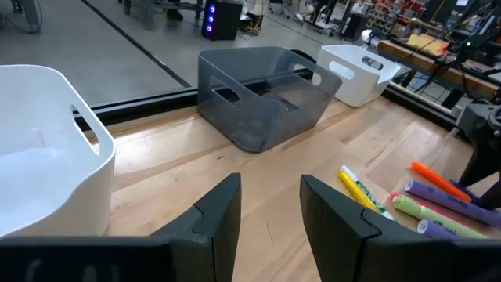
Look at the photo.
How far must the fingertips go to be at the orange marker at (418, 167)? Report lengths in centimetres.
38.0 cm away.

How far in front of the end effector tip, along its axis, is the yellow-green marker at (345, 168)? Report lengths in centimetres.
About 20.8 cm, forward only.

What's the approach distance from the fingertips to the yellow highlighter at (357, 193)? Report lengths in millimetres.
171 mm forward.

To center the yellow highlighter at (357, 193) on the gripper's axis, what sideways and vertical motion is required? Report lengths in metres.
In the tool frame, pointing the fingers straight at the yellow highlighter at (357, 193) calls for a shift of 0.117 m to the right and 0.106 m down.

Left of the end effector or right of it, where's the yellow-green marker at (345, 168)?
Right, no doubt.

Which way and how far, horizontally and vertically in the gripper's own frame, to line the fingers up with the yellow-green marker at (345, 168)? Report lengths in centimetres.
It's 11.3 cm to the right and 9.1 cm down.

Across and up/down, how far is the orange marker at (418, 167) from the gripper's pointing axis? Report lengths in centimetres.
Aligning the claw with the orange marker at (418, 167) in the end effector's frame takes 25.0 cm to the right and 11.5 cm down.

